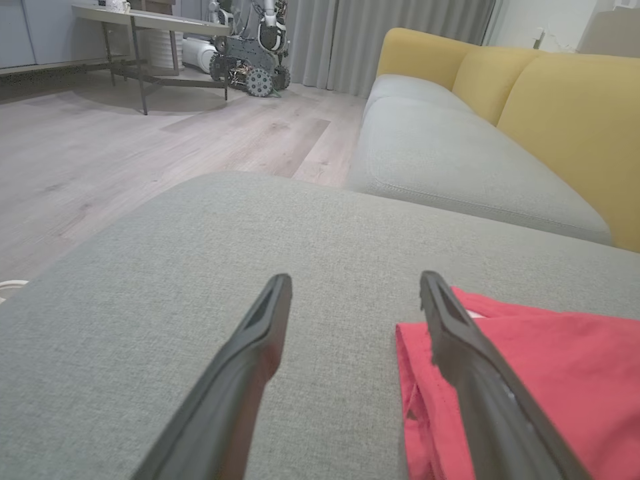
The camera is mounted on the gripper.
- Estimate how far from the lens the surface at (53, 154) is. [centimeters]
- Roughly 129.0 cm.
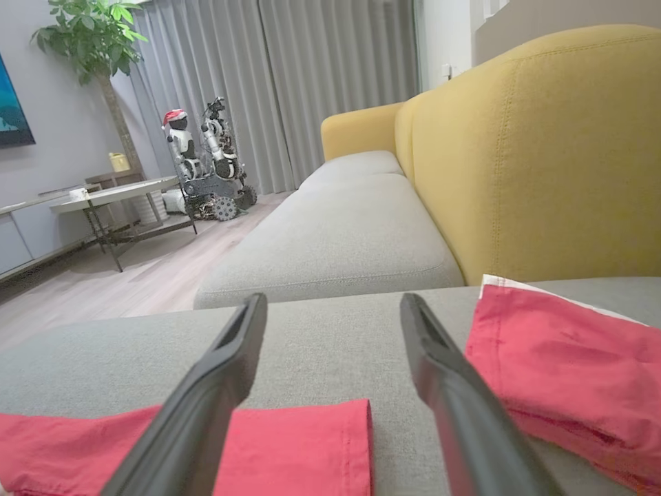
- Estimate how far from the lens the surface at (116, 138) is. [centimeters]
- Roughly 312.2 cm.
